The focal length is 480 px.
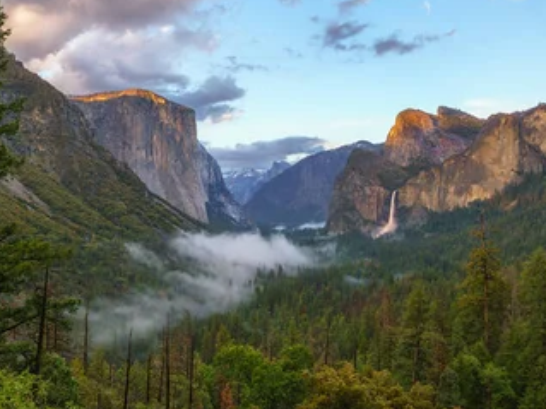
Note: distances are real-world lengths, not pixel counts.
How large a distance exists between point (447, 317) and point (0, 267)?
6316 cm

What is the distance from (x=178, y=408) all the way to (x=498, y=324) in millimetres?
33691

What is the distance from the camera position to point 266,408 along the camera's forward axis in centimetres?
4011

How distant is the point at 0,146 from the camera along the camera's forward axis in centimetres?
1230

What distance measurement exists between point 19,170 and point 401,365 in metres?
44.2

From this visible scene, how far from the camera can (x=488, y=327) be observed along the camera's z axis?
42.8m

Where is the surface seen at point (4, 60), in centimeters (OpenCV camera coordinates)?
(-799, -426, 1339)

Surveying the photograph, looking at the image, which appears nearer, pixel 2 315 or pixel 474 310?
pixel 2 315

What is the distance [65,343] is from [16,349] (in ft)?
103

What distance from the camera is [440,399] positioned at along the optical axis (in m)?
36.7

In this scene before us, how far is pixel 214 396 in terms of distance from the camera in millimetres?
67359

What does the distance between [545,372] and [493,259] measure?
29.1 feet

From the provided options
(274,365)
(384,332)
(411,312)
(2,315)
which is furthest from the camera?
(384,332)

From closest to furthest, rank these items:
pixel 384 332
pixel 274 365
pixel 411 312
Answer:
pixel 274 365
pixel 411 312
pixel 384 332

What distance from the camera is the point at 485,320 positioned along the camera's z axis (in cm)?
4016

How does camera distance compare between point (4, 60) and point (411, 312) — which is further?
point (411, 312)

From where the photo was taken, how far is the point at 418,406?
24.0 m

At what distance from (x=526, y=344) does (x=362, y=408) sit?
25732 mm

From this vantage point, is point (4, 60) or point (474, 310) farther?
point (474, 310)

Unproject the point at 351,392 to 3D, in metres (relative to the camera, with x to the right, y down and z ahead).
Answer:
(3.75, 9.18, 23.98)

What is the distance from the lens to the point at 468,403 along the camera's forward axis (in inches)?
1545

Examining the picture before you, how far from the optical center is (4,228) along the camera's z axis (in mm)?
12705

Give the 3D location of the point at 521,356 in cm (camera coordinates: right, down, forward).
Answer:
(1988, 1224, 4047)
